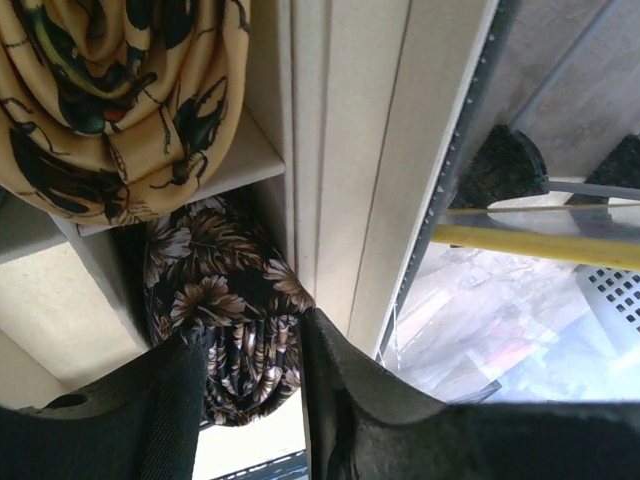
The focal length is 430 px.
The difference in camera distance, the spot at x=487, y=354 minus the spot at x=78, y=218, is 594 mm.
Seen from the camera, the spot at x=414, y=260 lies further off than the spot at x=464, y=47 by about 61 mm.
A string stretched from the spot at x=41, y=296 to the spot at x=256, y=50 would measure 135 mm.
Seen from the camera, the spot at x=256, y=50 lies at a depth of 105 mm.
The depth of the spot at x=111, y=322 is 198 mm.
